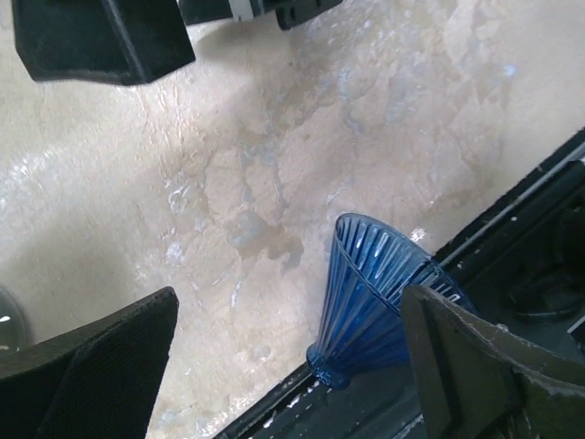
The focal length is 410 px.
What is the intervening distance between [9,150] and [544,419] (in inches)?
10.72

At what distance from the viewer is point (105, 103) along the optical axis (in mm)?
237

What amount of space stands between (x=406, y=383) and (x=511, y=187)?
0.471ft

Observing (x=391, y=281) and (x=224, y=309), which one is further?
(x=224, y=309)

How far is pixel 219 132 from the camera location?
0.794 feet

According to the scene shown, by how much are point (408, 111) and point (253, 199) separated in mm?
110

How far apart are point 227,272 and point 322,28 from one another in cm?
15.7

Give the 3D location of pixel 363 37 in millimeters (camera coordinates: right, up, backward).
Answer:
(43, 110, -244)

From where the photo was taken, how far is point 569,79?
0.830 feet

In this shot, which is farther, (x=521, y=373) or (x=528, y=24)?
(x=528, y=24)

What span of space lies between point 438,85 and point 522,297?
0.467 feet

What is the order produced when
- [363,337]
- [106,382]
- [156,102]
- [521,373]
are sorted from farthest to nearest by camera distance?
[156,102]
[363,337]
[106,382]
[521,373]

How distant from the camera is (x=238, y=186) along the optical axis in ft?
0.801

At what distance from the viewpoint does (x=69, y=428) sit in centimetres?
8.0

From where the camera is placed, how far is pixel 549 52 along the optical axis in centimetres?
25.1

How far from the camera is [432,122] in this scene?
24.9 centimetres

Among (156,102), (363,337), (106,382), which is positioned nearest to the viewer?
(106,382)

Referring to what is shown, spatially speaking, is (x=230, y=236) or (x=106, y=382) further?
(x=230, y=236)

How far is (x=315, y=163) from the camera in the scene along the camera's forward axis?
0.808 ft

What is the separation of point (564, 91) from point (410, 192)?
12.4cm

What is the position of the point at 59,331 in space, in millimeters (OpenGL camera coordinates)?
(-135, -65, -242)

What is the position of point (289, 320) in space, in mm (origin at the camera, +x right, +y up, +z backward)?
(-1, -63, -250)

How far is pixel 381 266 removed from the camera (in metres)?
0.226
